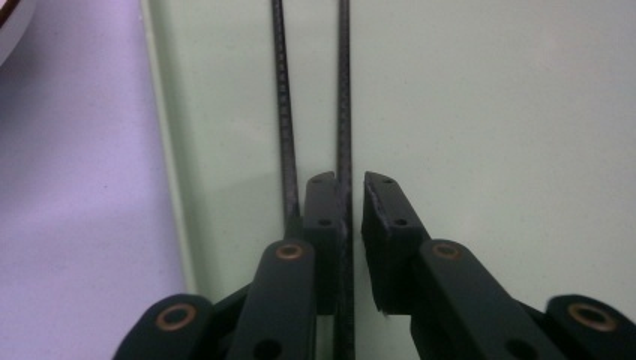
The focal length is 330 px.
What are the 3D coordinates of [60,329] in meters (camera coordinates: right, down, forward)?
(-0.070, 0.040, 0.088)

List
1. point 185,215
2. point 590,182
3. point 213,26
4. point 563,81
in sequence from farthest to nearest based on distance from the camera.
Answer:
point 563,81
point 590,182
point 213,26
point 185,215

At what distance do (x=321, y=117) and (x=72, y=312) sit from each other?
100 millimetres

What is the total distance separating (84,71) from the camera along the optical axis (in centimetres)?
11.4

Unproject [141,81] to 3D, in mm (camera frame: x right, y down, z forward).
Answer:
(-64, -36, 118)

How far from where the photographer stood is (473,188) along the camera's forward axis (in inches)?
5.27

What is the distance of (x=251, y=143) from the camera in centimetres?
11.7

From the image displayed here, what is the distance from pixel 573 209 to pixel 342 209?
0.11m

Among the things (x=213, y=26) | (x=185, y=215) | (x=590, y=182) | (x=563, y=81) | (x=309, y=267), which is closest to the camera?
(x=309, y=267)

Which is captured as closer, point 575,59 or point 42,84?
point 42,84

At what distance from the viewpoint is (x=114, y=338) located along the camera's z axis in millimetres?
90

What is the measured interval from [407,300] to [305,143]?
6.8cm

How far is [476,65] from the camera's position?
0.525 ft

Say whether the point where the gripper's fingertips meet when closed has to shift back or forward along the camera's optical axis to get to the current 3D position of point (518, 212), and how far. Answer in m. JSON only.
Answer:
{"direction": "forward", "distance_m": 0.022}

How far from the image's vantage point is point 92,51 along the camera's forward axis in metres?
0.12

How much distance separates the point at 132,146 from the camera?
4.29 inches

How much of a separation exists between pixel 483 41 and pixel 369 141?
0.10m

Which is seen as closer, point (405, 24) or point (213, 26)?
point (213, 26)

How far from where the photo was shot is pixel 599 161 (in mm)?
158

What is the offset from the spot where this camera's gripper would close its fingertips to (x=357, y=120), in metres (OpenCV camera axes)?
(0.006, -0.031, 0.018)

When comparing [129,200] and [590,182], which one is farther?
[590,182]

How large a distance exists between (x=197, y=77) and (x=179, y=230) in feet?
0.19

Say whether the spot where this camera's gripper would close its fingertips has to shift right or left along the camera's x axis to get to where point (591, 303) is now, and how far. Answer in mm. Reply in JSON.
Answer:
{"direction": "right", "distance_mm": 38}

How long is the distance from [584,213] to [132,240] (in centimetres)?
18.1

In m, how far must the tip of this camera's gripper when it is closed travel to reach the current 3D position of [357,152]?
0.02

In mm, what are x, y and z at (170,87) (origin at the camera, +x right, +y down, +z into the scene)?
(-52, -33, 115)

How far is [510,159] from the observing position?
5.68 inches
